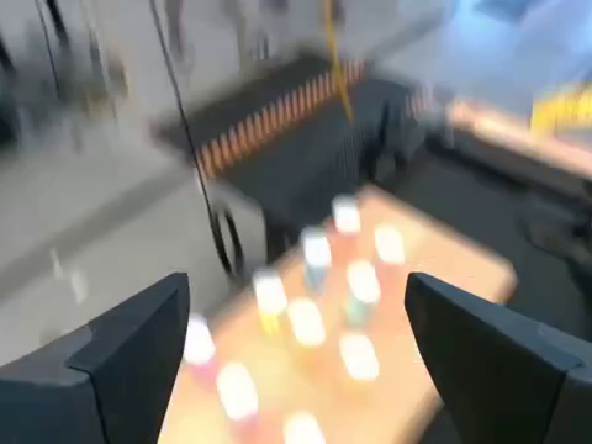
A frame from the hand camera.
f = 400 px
what depth is the spot at x=496, y=53 at
(a) 5.0 ft (b) 10.0 ft (c) 19.9 ft
Answer:
b
What's farther from the viewpoint: the spot at x=537, y=30 or the spot at x=287, y=357?
(a) the spot at x=287, y=357 (b) the spot at x=537, y=30
Answer:
b
Give the depth of the spot at x=221, y=78 relative to the camera.
(a) 18.2 ft (b) 2.1 ft (c) 8.9 ft (d) 4.4 ft
Answer:
c
How far back from the lens is the spot at x=402, y=290?
(a) 0.8 ft (b) 1.5 ft
Answer:
b
